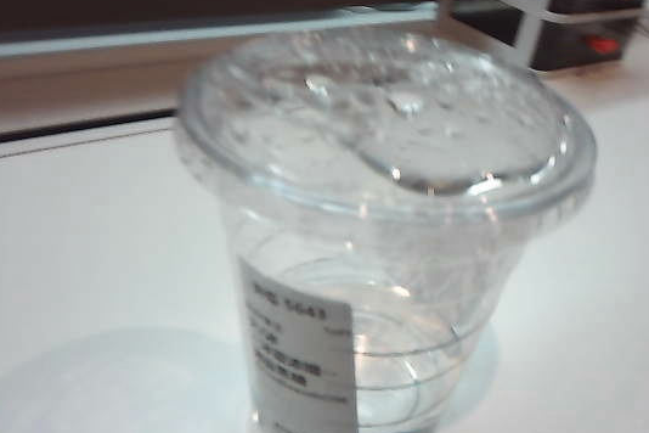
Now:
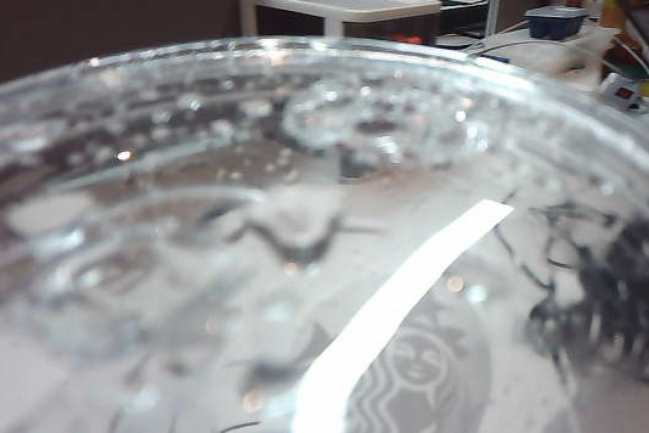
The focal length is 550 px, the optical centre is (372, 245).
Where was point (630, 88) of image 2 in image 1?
out of view
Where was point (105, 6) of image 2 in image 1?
out of view
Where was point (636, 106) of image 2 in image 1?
out of view
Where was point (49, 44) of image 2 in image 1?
out of view
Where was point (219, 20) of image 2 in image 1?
out of view
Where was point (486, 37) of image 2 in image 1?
out of view
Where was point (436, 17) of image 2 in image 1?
out of view
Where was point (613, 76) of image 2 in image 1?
out of view
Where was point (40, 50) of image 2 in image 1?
out of view
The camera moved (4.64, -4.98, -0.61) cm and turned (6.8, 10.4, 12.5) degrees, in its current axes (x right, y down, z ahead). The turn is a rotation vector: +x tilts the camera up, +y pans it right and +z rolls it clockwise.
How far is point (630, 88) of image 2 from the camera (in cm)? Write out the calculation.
In image 1: out of view, so can't triangulate
Depth by eye ≈ 75.9 cm
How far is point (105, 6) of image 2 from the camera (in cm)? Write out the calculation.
In image 1: out of view, so can't triangulate
Depth by eye ≈ 45.8 cm
